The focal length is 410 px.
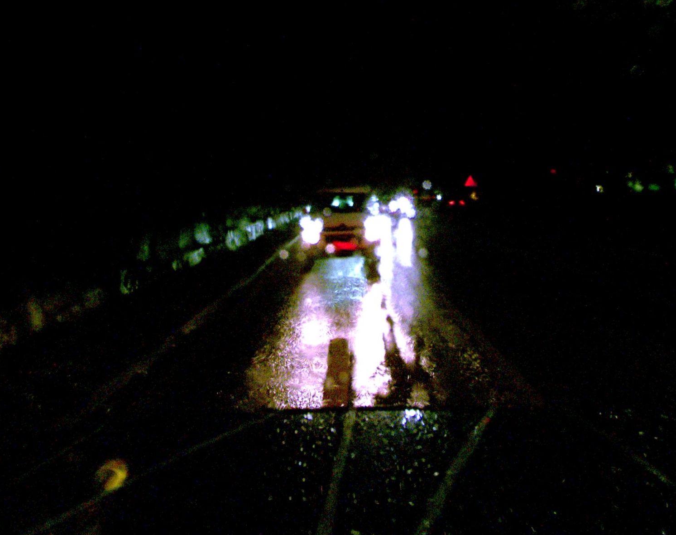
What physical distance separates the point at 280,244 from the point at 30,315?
9.16m

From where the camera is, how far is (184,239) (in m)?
7.70

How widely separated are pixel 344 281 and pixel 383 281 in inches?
34.5

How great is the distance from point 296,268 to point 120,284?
4401mm

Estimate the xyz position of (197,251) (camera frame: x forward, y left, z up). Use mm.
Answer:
(8226, 2748, 307)

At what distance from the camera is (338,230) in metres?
9.02

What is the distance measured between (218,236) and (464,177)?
73.7 feet

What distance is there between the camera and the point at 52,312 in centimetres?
435

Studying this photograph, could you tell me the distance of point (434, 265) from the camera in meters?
9.57

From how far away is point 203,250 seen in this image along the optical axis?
8758mm

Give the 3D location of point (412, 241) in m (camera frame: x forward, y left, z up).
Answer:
(14.10, -2.56, 0.87)

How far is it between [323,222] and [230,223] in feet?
8.66

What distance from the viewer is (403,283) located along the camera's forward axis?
7.88 m

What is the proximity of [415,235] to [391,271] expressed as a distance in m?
6.99

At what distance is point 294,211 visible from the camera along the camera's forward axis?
22.6 metres

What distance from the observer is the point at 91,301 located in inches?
198

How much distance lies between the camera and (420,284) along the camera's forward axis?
7.63 meters

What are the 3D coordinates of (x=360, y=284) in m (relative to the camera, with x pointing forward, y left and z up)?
(7.84, -0.42, -0.32)
